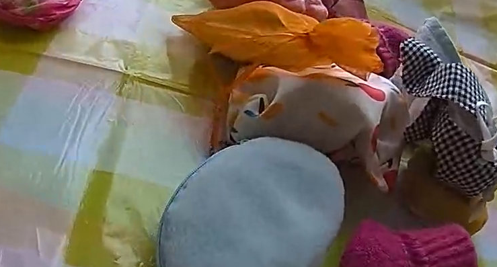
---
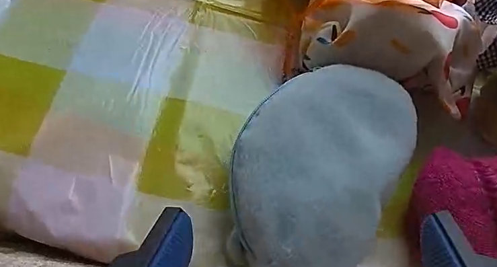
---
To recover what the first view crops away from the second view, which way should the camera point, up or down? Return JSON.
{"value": "down"}
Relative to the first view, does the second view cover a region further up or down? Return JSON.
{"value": "down"}
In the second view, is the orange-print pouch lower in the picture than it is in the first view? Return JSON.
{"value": "no"}
